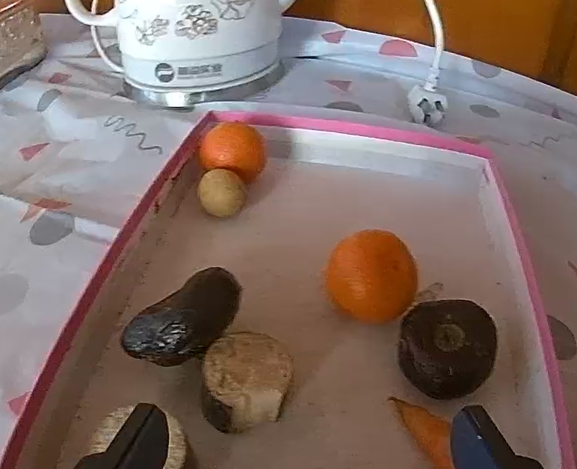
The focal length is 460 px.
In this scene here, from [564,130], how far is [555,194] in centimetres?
13.5

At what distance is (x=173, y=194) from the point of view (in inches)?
9.52

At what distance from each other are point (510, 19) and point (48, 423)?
49.7 cm

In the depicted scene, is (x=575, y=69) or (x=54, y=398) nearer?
(x=54, y=398)

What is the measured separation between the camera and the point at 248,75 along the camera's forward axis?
0.377 m

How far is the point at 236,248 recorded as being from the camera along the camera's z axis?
0.760ft

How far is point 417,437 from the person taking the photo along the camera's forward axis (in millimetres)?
152

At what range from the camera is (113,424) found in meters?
0.129

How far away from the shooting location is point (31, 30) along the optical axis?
447 mm

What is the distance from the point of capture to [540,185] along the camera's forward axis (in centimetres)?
29.5

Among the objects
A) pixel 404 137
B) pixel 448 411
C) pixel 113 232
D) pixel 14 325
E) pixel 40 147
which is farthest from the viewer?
pixel 40 147

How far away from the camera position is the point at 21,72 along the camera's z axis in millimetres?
451

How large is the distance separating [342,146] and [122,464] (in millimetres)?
240

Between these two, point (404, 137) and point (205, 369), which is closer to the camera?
point (205, 369)

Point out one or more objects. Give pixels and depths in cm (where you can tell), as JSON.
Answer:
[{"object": "small tan fruit", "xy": [221, 193], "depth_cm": 23.7}, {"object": "carrot", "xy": [430, 441], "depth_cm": 14.7}, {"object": "dark avocado", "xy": [181, 317], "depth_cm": 15.4}, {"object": "white kettle", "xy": [201, 4], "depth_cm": 31.5}, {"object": "dark round fruit", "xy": [449, 336], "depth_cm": 16.7}, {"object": "pink-rimmed tray", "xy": [529, 256]}]

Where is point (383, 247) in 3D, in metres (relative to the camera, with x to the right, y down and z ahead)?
(0.039, 0.005, 0.186)

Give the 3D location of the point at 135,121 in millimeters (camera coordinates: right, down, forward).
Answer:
(-111, -84, 316)

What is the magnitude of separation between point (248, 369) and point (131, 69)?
1.030 feet
